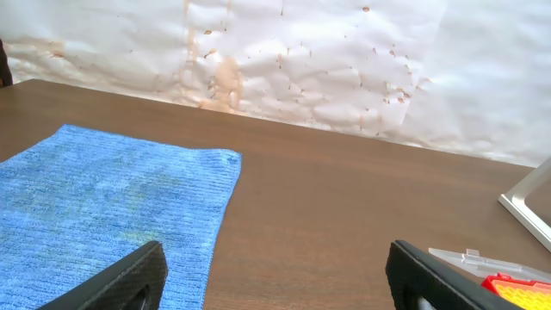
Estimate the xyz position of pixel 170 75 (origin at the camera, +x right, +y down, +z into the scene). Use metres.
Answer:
(-0.214, -0.173, 0.599)

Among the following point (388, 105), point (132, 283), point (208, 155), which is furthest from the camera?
point (388, 105)

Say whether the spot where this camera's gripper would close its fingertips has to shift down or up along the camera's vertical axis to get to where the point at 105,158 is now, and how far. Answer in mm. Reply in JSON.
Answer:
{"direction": "up", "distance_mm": 31}

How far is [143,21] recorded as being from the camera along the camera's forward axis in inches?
21.80

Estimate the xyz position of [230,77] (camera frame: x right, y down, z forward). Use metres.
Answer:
(-0.084, -0.166, 0.594)

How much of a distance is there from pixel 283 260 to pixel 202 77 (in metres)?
0.435

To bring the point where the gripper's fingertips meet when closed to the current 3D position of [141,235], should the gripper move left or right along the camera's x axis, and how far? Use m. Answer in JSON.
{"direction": "left", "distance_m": 0.138}

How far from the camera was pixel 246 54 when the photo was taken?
0.571m

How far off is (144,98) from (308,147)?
377 millimetres

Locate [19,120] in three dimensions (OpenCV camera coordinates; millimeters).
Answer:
(-413, -58, 456)

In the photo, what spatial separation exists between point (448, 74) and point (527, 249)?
34.6cm

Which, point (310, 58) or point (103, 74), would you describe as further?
point (103, 74)

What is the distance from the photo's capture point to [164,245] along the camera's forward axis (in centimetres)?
29.4

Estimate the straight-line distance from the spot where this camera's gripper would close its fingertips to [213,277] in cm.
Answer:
20.5

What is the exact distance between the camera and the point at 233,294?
263mm

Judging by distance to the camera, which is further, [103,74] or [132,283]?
[103,74]

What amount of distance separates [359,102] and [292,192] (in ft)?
0.981

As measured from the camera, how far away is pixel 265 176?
43.8cm

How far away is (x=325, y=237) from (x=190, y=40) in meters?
0.461

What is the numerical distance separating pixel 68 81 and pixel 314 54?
1.796 feet

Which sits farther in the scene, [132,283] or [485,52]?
[485,52]

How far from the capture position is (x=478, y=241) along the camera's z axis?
38.6 cm

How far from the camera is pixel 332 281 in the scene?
0.294 m

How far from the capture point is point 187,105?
0.621 metres

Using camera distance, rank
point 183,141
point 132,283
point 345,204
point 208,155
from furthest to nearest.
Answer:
point 183,141 > point 208,155 > point 345,204 > point 132,283

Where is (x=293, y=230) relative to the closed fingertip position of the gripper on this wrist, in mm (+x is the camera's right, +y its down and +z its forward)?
(29, 57, 252)

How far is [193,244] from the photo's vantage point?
30.1 centimetres
